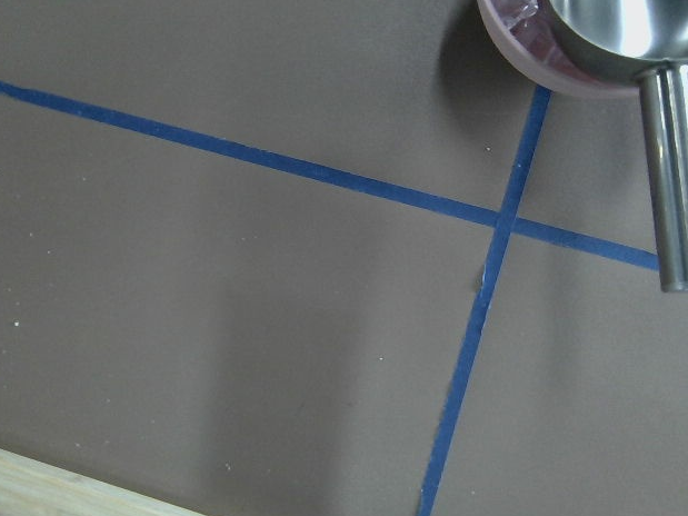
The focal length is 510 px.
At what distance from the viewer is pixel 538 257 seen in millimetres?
321

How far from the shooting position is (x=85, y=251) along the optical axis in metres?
0.35

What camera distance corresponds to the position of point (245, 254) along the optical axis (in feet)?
1.11

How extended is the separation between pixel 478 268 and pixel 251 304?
14.8cm

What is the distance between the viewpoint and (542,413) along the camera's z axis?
0.32 metres

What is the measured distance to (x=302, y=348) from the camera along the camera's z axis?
13.19 inches

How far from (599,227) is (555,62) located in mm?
111

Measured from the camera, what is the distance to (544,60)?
0.857 ft

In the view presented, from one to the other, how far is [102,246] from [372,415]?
0.21 meters

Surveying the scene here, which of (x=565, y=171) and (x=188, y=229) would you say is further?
(x=188, y=229)

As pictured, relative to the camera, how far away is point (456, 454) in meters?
0.33

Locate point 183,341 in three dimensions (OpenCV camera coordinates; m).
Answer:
(-0.106, 0.056, 0.342)

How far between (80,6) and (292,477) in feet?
1.13

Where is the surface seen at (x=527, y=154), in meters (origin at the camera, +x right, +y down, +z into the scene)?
(0.114, -0.065, 0.320)

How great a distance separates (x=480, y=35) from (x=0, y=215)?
34.1 centimetres

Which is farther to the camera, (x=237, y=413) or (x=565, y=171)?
(x=237, y=413)

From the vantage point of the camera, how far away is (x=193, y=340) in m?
0.34

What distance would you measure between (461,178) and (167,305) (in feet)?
0.69

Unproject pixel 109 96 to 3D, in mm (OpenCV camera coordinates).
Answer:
(-157, -108, 343)

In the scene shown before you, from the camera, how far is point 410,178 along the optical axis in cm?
32.7
